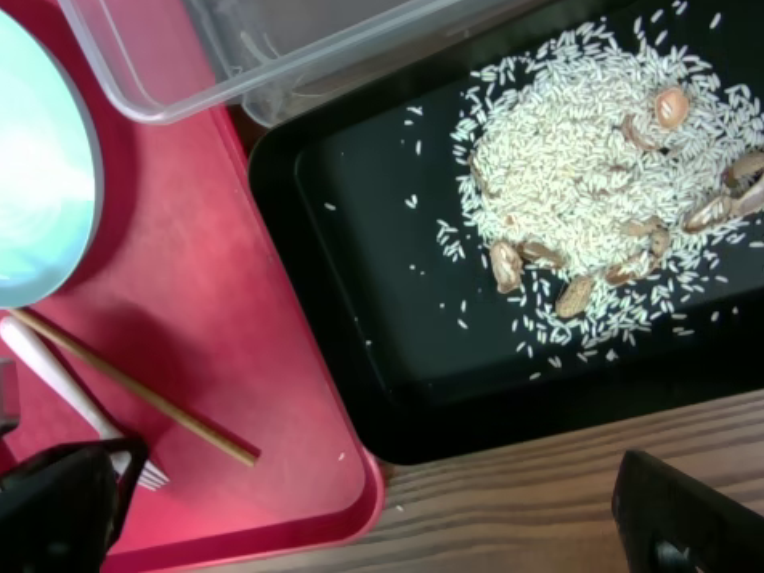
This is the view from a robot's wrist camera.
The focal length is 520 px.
**Question:** how far is the black tray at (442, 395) in front of gripper along the direction its pointing
**Answer:** around 6.9 in

**Question:** From the camera, how far is the thin wooden chopstick?
**Answer:** around 13.5 in

**Question:** Left or right: where is the thin wooden chopstick relative to the jaws?
**Answer:** left

**Question:** Looking at this frame, should the TCP go left to align with the black tray? (Y/N)
**Answer:** N

